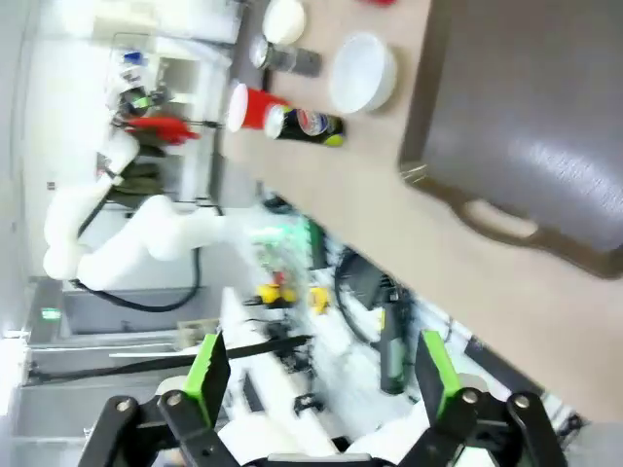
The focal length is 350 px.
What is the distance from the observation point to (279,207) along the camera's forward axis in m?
1.010

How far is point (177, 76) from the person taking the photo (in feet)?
11.939

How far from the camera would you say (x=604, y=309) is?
0.220m

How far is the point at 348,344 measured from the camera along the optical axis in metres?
0.781

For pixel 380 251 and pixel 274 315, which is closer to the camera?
pixel 380 251

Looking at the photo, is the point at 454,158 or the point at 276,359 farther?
the point at 276,359

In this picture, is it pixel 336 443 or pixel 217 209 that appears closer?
pixel 336 443

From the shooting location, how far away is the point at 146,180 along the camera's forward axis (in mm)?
4042

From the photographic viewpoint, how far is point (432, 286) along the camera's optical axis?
0.398 meters

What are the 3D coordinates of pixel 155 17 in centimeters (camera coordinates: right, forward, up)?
(-183.1, 323.5, 260.2)

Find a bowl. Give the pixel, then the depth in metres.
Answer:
(363, 73), 0.483 metres

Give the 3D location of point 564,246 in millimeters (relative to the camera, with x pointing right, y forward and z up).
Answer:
(213, 244, -5)

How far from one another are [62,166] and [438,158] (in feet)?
14.324

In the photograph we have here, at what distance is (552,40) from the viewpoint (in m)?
0.240

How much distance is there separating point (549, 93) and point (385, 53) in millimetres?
219

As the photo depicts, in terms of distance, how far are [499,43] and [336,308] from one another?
0.662 m

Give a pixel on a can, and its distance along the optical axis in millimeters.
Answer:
(307, 125), 496 millimeters

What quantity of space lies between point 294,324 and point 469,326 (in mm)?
706

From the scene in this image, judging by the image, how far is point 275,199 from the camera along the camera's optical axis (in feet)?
3.337
